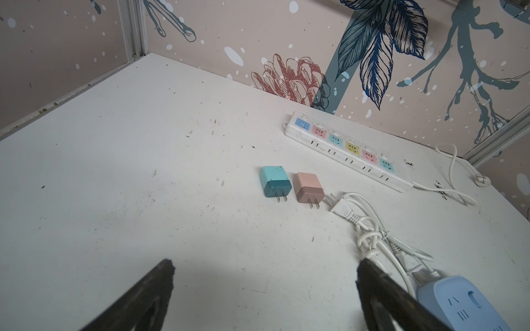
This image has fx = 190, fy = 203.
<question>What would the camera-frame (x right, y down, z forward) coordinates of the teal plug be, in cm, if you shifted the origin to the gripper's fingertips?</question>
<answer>[2.1, -1.6, 19.6]</answer>
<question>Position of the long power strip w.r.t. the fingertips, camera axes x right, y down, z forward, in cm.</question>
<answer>[21.9, -5.8, 32.2]</answer>
